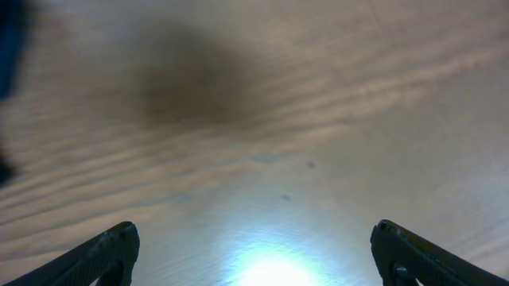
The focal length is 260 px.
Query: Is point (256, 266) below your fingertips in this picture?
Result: Yes
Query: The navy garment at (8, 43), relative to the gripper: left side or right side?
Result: Left
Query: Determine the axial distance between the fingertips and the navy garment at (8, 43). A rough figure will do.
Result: 16 centimetres
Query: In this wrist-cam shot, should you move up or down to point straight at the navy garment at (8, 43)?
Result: Up
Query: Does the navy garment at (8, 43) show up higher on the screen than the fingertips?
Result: Yes
